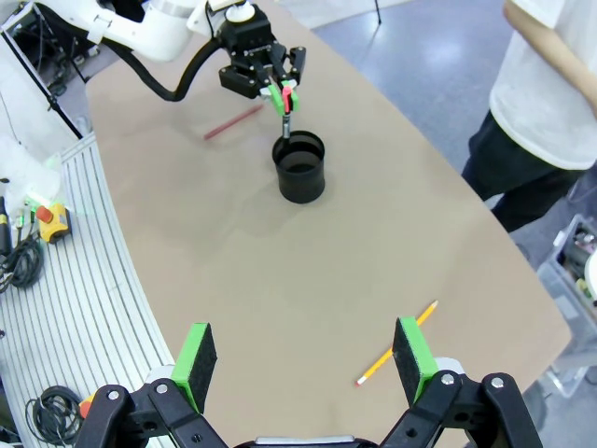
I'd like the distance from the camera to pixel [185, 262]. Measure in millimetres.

Approximately 562 millimetres.

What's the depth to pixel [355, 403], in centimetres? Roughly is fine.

That's 46 centimetres.

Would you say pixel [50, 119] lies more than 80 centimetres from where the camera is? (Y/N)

Y

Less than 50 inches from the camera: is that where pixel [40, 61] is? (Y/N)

N

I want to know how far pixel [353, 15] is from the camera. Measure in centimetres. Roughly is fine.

I'd estimate 224 centimetres.

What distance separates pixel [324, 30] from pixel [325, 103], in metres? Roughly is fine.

~1.94 metres

